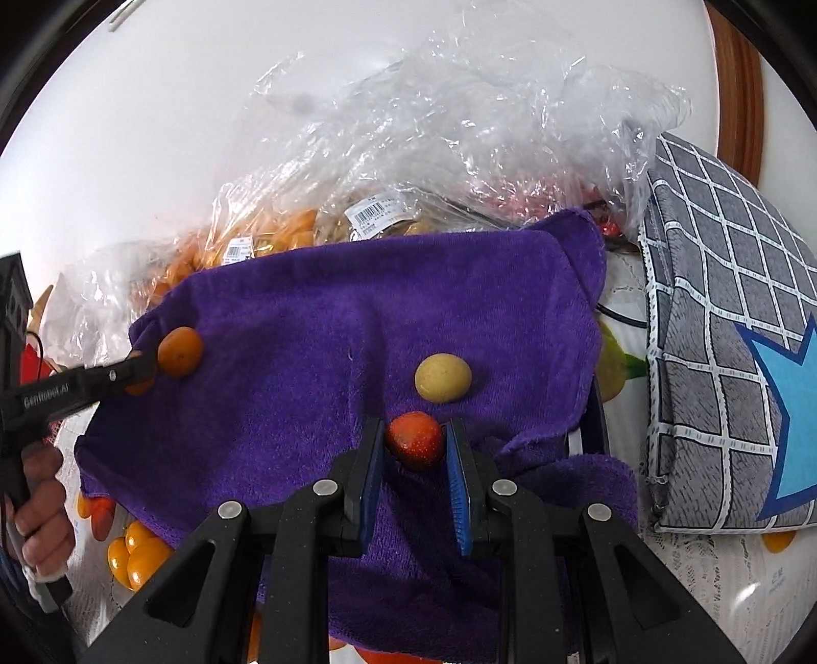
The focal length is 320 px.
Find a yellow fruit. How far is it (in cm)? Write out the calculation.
Location: (442, 378)
Opposite edges: (414, 381), (472, 375)
Span in the image = sqrt((472 - 414)**2 + (381 - 375)**2) = 58 px
Real span ~ 2.6 cm
Depth = focal length * real span / span in the image = 320 * 2.6 / 58 = 14.3 cm
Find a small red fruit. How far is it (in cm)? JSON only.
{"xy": [414, 441], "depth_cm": 11.1}
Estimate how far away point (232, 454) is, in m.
0.148
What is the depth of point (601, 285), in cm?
16.1
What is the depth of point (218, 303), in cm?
24.6
